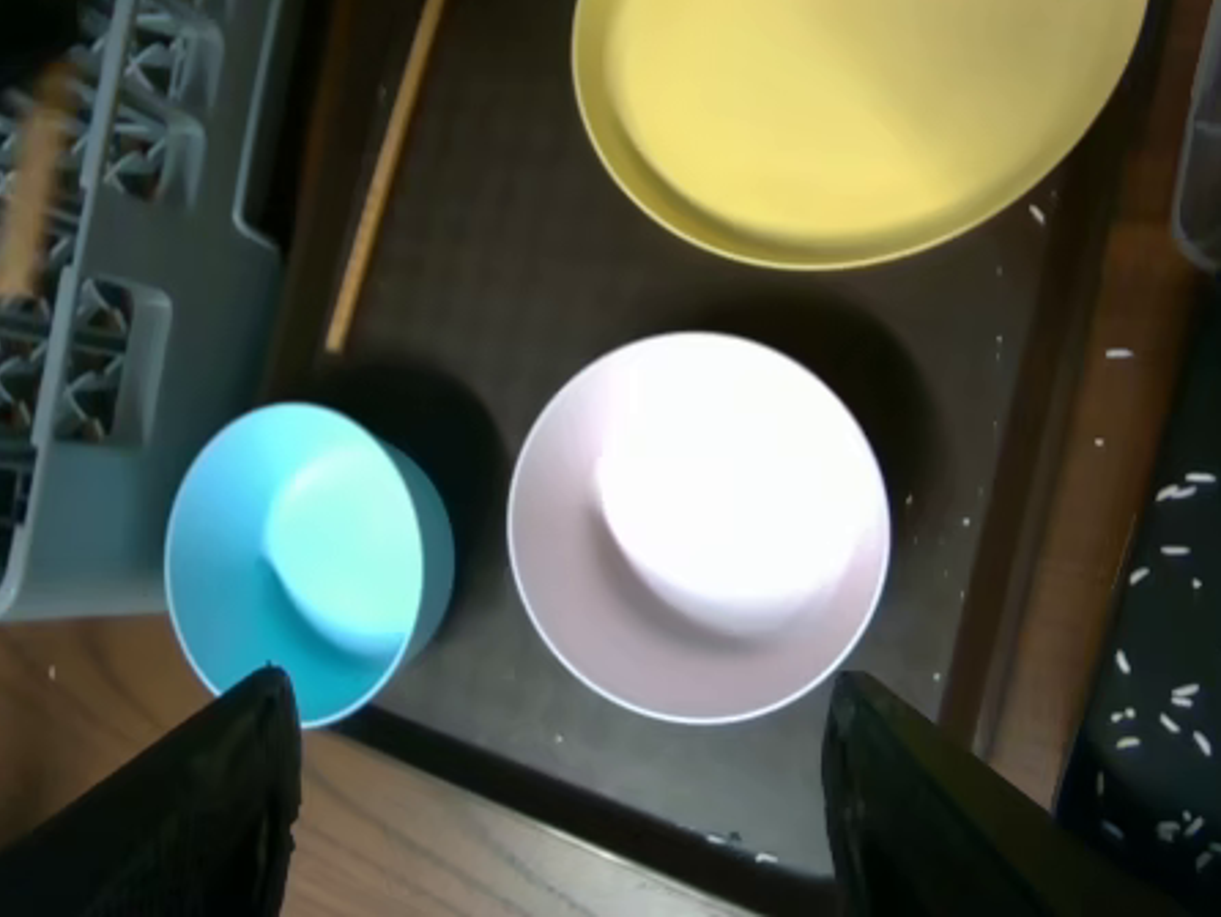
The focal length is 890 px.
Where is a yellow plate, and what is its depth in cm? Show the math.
Pixel: (847, 83)
Endpoints: (579, 99), (1104, 99)
Apparent size = 1104 - 579 = 525 px
Physical size ≈ 17.2 cm
Distance from the camera = focal length × physical size / apparent size = 890 × 17.2 / 525 = 29.2 cm
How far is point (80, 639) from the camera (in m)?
0.43
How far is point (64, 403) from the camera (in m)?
0.32
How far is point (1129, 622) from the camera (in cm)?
26.6
